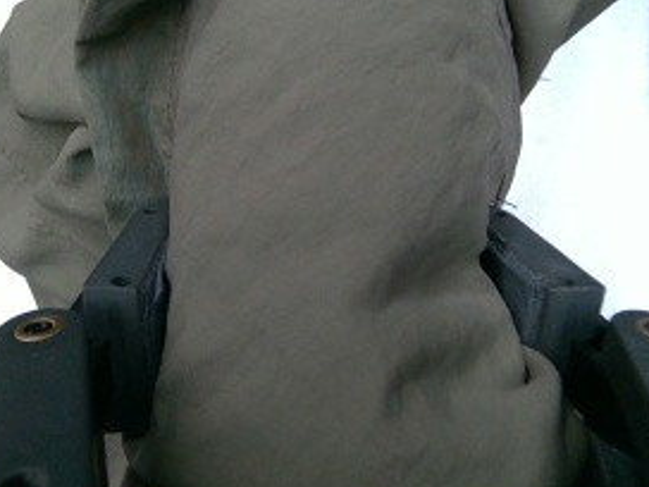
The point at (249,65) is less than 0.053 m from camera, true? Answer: no
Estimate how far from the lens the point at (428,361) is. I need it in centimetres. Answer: 7.0
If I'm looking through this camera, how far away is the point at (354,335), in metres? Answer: 0.069
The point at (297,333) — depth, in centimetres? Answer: 7.0
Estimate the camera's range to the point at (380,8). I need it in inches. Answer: 3.0
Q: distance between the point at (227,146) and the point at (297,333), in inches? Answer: 1.2
